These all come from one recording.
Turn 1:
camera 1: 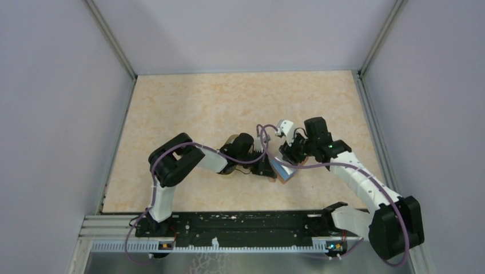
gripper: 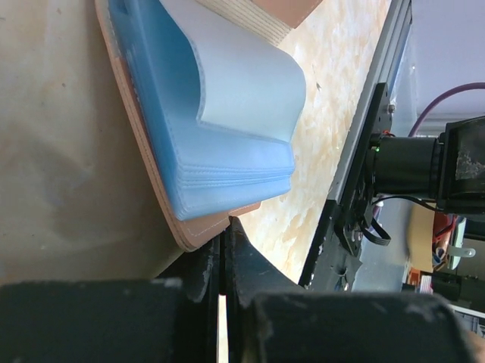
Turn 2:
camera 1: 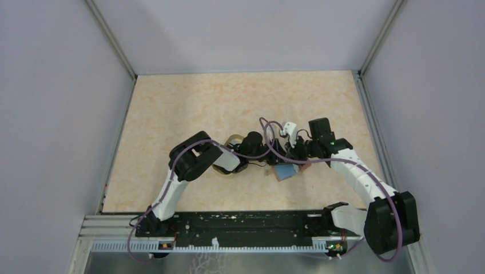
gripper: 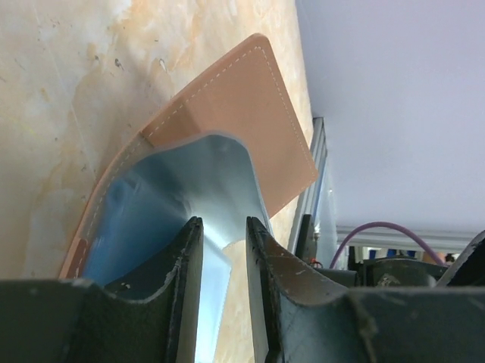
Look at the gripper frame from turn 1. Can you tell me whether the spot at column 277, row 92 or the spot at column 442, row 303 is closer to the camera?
Of the spot at column 277, row 92 and the spot at column 442, row 303, nearest the camera position is the spot at column 442, row 303.
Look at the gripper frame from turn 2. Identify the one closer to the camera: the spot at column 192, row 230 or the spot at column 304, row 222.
Looking at the spot at column 192, row 230 and the spot at column 304, row 222, the camera sits closer to the spot at column 192, row 230.
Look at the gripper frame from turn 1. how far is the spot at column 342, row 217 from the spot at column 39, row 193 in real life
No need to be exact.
Between the spot at column 39, row 193 and the spot at column 342, row 217, the distance is 27cm.
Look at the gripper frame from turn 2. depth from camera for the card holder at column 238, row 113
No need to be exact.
Measured from the camera, the card holder at column 238, row 113 is 13cm away.
